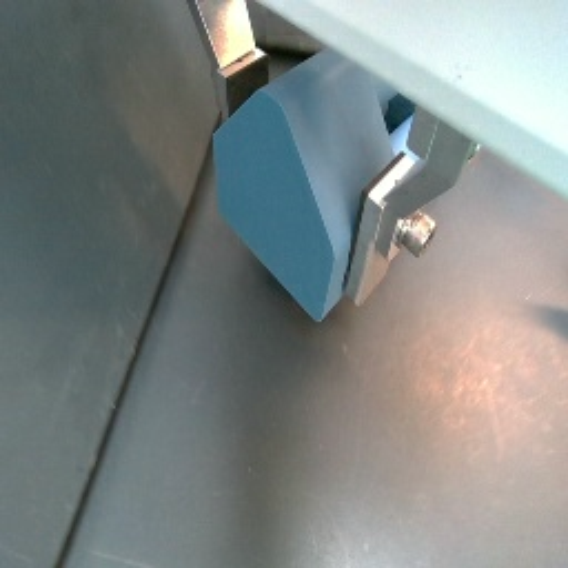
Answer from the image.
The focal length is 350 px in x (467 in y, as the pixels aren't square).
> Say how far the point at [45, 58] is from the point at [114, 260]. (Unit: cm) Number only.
6.4
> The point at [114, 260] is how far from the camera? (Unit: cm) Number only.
14.4
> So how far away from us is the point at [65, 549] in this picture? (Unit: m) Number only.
0.116
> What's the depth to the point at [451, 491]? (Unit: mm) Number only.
133
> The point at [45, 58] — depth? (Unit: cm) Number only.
13.6
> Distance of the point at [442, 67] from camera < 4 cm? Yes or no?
No.
